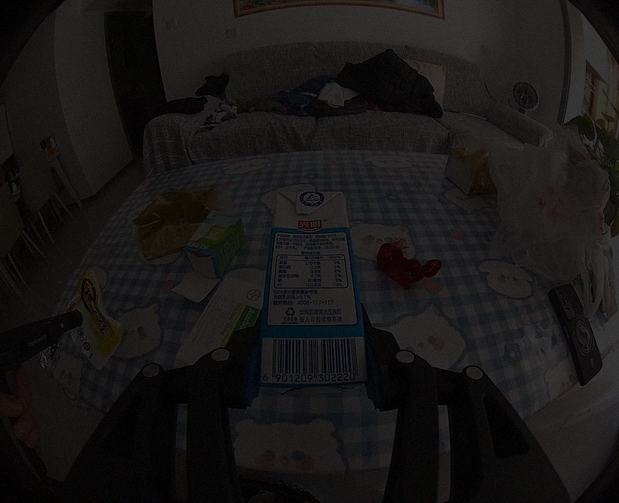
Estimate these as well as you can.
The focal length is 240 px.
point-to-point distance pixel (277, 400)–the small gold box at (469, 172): 48.4 cm
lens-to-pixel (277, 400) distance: 18.4 cm
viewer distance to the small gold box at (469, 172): 37.8 cm
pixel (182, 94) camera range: 141.8 cm
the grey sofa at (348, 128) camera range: 93.7 cm
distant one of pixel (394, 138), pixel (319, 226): Pixel (394, 138)
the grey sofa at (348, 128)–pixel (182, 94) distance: 153.4 cm
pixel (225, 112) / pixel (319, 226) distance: 137.8 cm
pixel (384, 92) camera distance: 100.0 cm
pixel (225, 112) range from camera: 113.1 cm
